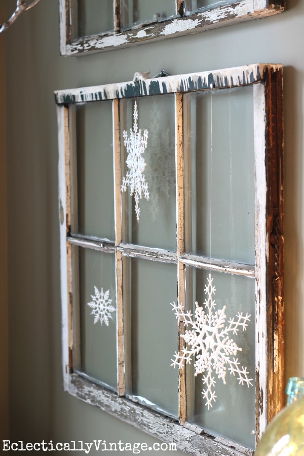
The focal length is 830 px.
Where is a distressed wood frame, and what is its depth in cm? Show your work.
Pixel: (262, 267)
Opposite edges: (189, 76), (189, 453)
Size in pixels = 453 - 76 = 377 px
True size ≈ 65.8 cm
Distance = focal length · true size / size in pixels = 830 · 65.8 / 377 = 144.9 cm
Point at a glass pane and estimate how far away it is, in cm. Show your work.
Pixel: (220, 355)
Opposite edges: (219, 273), (228, 437)
Size in pixels = √((228 - 219)² + (437 - 273)²) = 164 px
True size ≈ 29.3 cm
Distance = focal length · true size / size in pixels = 830 · 29.3 / 164 = 148.3 cm
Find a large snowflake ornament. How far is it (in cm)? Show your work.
Pixel: (212, 343)
Opposite edges: (210, 274), (212, 406)
Size in pixels = √((212 - 210)² + (406 - 274)²) = 132 px
True size ≈ 23.8 cm
Distance = focal length · true size / size in pixels = 830 · 23.8 / 132 = 149.7 cm
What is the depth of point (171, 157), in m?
1.559
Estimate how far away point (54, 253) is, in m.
1.941
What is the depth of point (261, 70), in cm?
133.5
